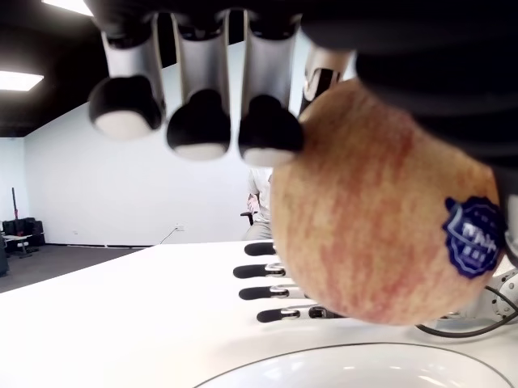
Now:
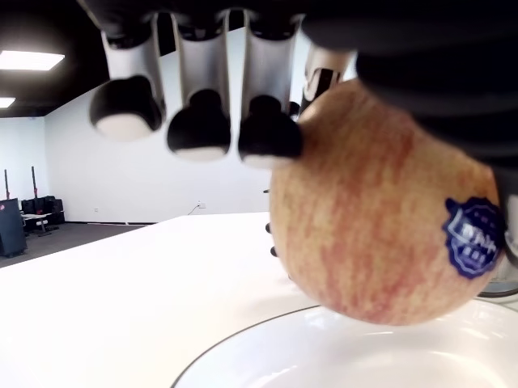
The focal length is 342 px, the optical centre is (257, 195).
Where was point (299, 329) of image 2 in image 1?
[269, 379]
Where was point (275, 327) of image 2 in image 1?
[247, 378]
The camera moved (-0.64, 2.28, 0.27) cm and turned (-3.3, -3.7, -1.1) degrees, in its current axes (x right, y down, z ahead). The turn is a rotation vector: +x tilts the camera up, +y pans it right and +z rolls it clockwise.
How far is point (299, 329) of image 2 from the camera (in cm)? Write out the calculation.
In image 1: (269, 379)
Lens distortion: too large to triangulate
Depth by eye ≈ 17.7 cm
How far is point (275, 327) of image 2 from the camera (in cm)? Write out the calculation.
In image 1: (247, 378)
Lens distortion: too large to triangulate
Depth by eye ≈ 17.7 cm
